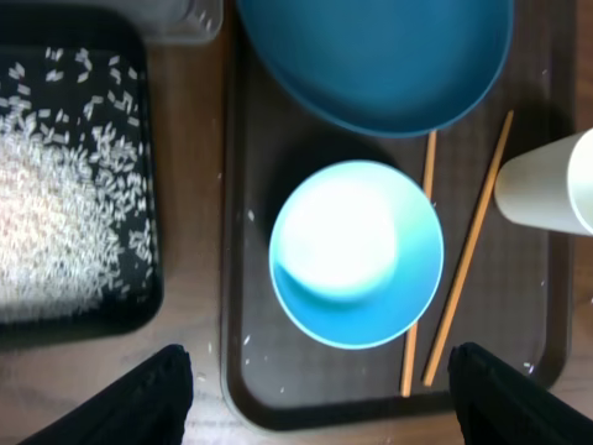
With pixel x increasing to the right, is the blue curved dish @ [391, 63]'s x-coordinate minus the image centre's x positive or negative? Positive
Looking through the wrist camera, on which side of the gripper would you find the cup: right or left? Right
